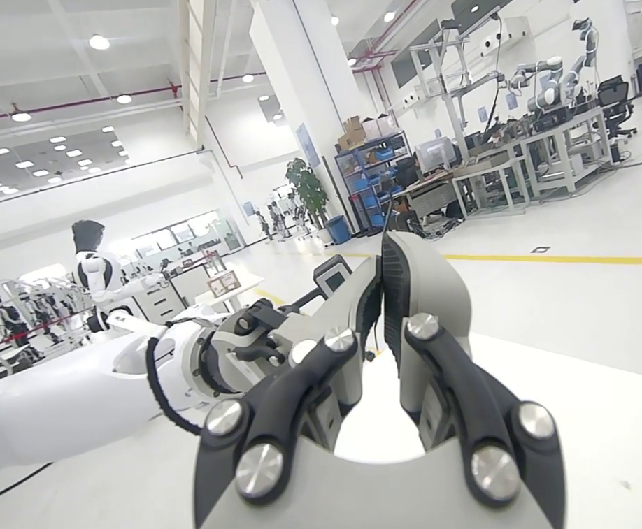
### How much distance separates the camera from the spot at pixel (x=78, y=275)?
268.7 centimetres

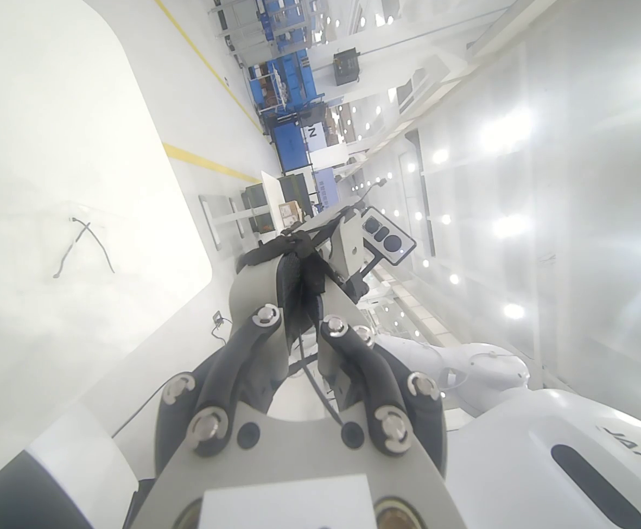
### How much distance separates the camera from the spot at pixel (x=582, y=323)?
334.1 centimetres

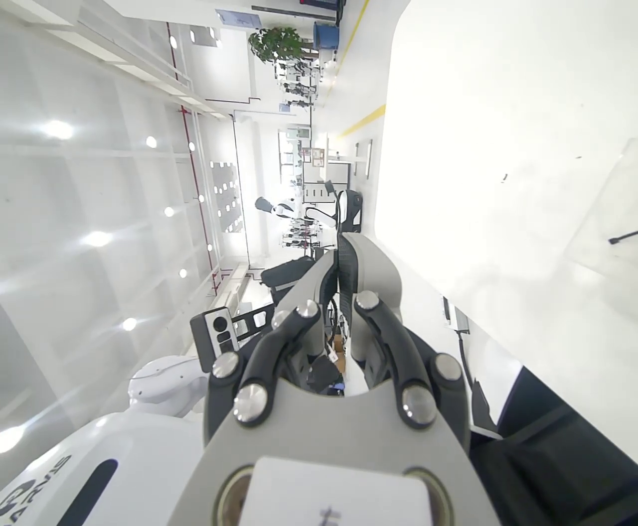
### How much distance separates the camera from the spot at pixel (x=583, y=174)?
20.4 centimetres

